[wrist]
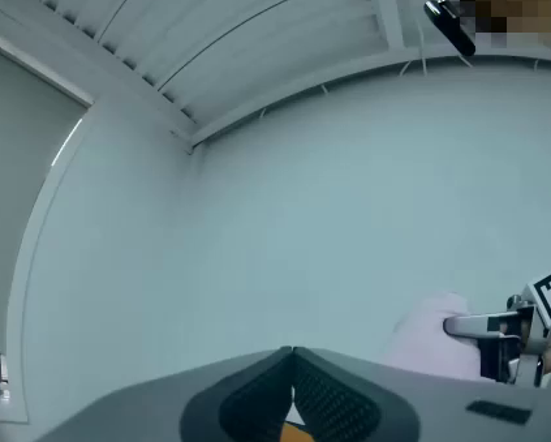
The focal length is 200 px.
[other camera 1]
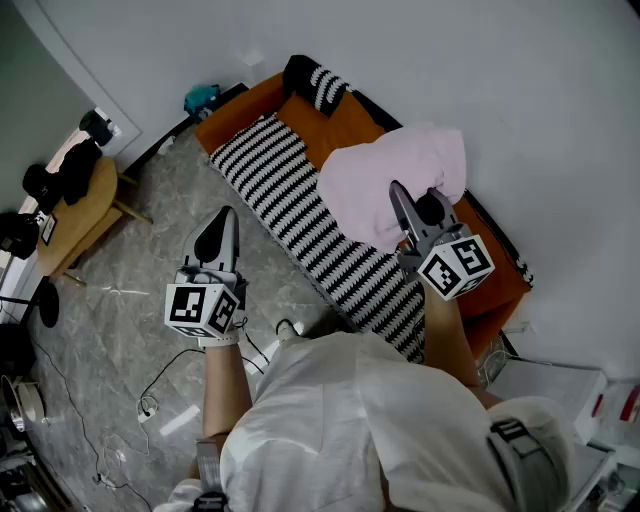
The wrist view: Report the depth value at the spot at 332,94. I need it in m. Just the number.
1.36

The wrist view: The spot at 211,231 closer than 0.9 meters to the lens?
no

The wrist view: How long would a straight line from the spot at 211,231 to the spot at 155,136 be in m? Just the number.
1.06

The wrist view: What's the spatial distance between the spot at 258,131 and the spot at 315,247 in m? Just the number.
1.16

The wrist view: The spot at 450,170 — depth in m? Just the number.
0.75

